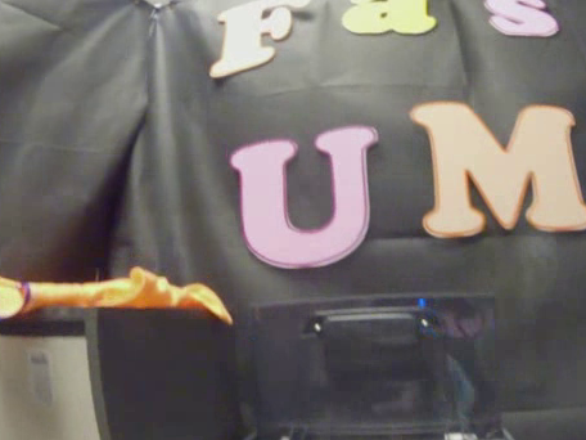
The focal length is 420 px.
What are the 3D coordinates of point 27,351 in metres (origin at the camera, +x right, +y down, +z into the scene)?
(-0.259, 0.119, 0.323)

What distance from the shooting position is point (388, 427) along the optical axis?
49.9cm

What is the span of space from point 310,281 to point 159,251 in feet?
1.121

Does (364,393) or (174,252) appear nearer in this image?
(364,393)

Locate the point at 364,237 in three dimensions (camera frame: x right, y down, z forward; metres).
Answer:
(0.129, 0.035, 0.760)

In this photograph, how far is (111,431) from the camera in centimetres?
28.8

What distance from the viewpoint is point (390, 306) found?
1.758 feet

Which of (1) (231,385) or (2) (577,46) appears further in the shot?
(2) (577,46)

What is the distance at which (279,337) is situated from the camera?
0.577 meters

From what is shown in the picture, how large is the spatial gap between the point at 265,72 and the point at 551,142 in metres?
0.644

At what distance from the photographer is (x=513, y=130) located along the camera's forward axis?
0.713m

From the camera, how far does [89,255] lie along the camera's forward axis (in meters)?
0.834

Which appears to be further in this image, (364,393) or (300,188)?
(300,188)

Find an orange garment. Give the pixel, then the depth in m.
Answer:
(94,292), 0.393 m

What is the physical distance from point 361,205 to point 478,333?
1.182 ft

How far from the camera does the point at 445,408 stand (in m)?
0.483

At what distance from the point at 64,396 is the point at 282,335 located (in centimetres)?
33.5

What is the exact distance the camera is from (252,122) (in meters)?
0.907
